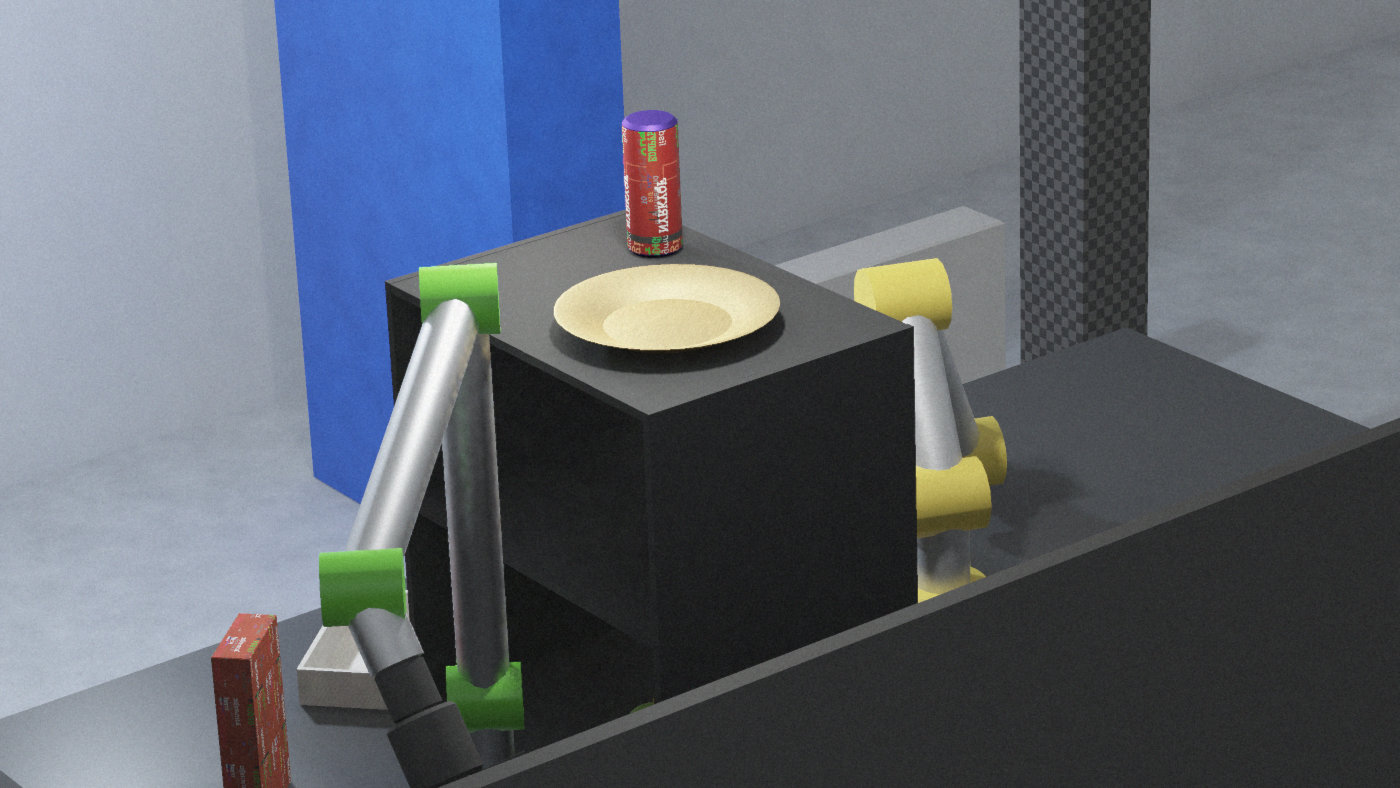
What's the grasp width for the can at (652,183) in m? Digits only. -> 0.05
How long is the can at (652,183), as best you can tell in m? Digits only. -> 0.14
